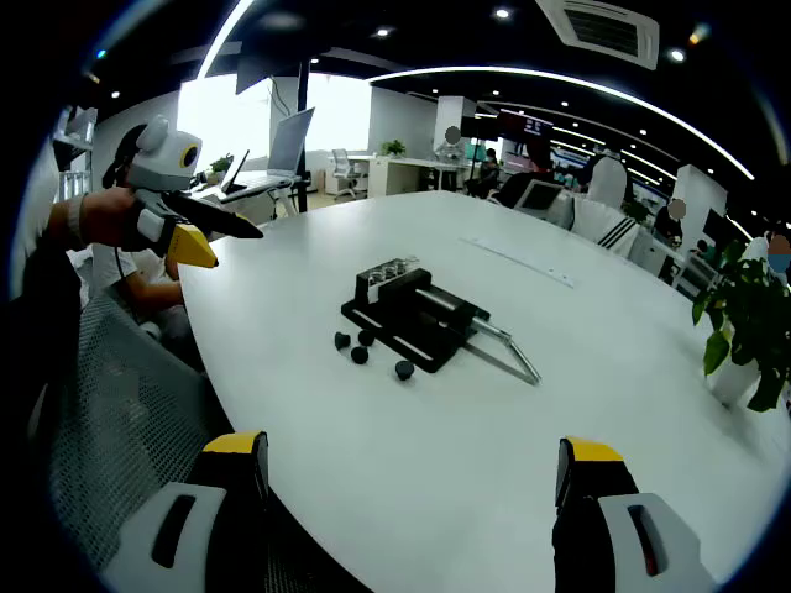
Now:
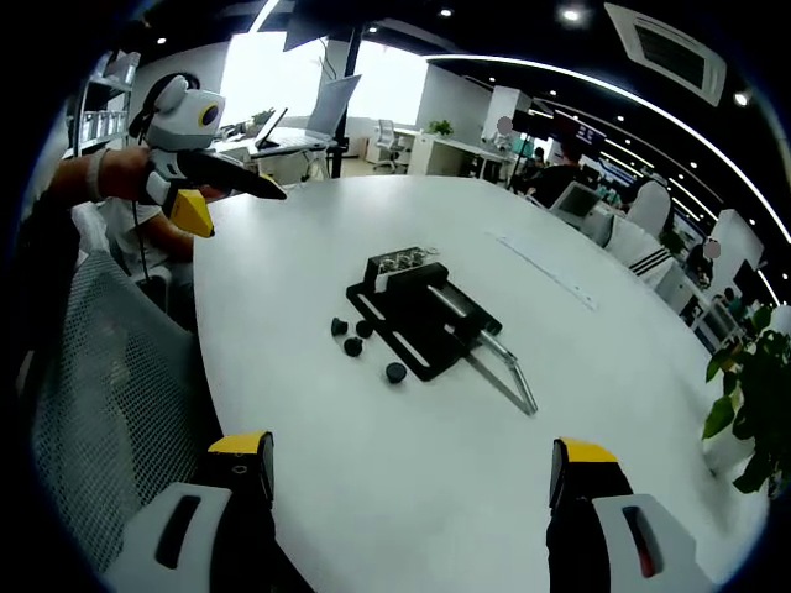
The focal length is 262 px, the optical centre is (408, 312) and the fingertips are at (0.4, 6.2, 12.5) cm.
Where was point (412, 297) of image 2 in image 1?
[403, 301]
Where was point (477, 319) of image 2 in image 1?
[467, 308]
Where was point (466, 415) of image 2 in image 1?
[476, 395]
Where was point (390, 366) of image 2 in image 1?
[398, 365]
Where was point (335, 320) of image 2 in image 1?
[337, 335]
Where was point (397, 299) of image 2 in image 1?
[389, 307]
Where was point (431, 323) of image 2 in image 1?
[426, 321]
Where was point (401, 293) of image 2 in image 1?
[392, 300]
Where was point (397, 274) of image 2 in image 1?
[386, 284]
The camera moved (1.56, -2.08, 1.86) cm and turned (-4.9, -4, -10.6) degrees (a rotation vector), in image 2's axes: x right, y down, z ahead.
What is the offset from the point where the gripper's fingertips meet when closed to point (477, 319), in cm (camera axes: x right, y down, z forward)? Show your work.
In image 1: (467, 308)
Lens distortion: small
Corrected for the turn = (467, 308) rotated by (4.9, 4, 10.6) degrees = (489, 298)
Parallax in y = 298 - 319 = -21 px
Pixels from centre = 298 - 312 = -14 px
Depth = (focal length · move down - pixels from centre · move ahead) / parallax = (262 · (-2.08) - (-14) · 1.86) / (-21) = (-544.96 - (-26.04)) / (-21) = -518.92 / (-21) = 24.7 cm
Right of the camera = (x - centre x) · depth / focal length = (477 - 408) · 24.7 / 262 = 6.5 cm
Down from the camera = (y - centre y) · depth / focal length = (319 - 312) · 24.7 / 262 = 0.7 cm
Offset = (right, down, depth) - fingertips = (6.5, 0.7, 24.7) - (0.4, 6.2, 12.5) = (6.1, -5.5, 12.2) cm
If I closed now, would that point be between the fingertips? no
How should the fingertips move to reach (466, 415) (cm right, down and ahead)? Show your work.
In image 1: (476, 395)
Lens distortion: too large to triangulate
Estimated depth ≈ 21.8 cm
Right of the camera ≈ 5.2 cm
Down from the camera ≈ 9.3 cm
Offset = (right, down, depth) - fingertips = (5.2, 9.3, 21.8) - (0.4, 6.2, 12.5) = (4.8, 3.1, 9.3) cm
If I closed now, would that point be between the fingertips? no
